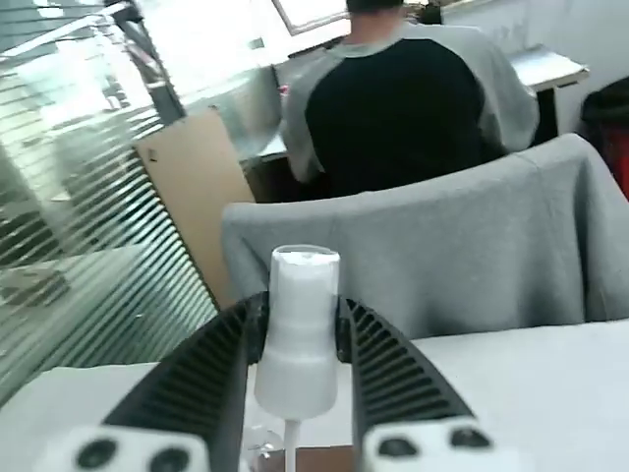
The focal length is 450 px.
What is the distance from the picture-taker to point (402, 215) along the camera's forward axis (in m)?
0.49

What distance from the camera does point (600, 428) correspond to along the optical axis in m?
0.39

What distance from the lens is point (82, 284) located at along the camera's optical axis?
0.91 metres

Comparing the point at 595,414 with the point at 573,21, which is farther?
the point at 573,21

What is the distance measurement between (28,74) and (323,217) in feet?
2.29

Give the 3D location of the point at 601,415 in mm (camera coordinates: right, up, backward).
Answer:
(263, -166, -400)

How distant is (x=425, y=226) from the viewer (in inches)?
19.43

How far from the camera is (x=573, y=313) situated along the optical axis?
51.0 centimetres

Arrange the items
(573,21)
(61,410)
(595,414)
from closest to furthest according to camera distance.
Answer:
1. (595,414)
2. (61,410)
3. (573,21)

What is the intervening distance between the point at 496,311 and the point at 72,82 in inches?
35.83

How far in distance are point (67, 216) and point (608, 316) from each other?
0.91m

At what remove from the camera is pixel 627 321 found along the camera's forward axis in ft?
1.58

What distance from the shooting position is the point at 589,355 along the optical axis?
46.1 cm

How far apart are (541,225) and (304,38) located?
5.400 feet

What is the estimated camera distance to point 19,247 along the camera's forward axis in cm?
81.0

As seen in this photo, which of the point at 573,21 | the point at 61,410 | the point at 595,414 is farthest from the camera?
the point at 573,21

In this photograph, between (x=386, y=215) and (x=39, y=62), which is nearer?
(x=386, y=215)

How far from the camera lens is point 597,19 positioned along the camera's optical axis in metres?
1.78

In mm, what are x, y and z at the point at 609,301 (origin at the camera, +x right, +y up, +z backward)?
(329, -78, -490)

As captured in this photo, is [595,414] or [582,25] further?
[582,25]

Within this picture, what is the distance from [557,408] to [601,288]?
0.491ft

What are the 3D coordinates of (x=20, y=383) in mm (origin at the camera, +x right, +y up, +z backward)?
(-500, -266, -774)

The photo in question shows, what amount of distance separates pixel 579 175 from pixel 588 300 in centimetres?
15.1
